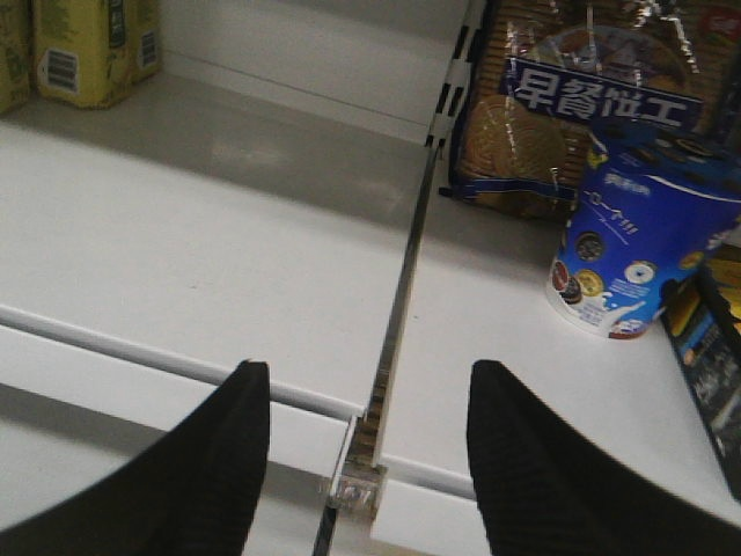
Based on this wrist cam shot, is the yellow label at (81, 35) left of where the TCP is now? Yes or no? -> Yes
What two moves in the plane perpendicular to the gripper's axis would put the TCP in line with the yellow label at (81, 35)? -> 20.6 centimeters left / 7.5 centimeters up
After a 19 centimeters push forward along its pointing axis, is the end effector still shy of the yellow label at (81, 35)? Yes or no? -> Yes
